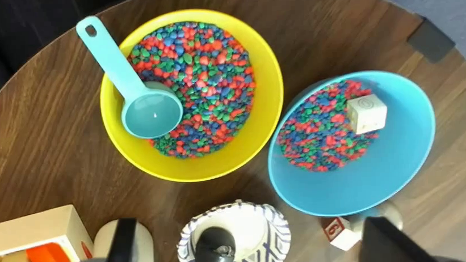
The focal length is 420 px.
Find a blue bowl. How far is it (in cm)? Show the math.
Pixel: (400, 148)
Edges: (330, 79), (372, 207)
Size in pixels = √((372 - 330)² + (207 - 79)²) = 135 px
True size ≈ 15.6 cm
Distance from the camera = focal length · true size / size in pixels = 420 · 15.6 / 135 = 48.5 cm
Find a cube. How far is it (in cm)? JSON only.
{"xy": [341, 235], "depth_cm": 55.2}
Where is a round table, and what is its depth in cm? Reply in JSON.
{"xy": [52, 143], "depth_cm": 48.2}
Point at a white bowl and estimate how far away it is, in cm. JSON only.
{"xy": [248, 233], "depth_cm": 56.6}
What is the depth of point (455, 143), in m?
0.515
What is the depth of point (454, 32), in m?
1.042
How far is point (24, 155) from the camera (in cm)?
48.9
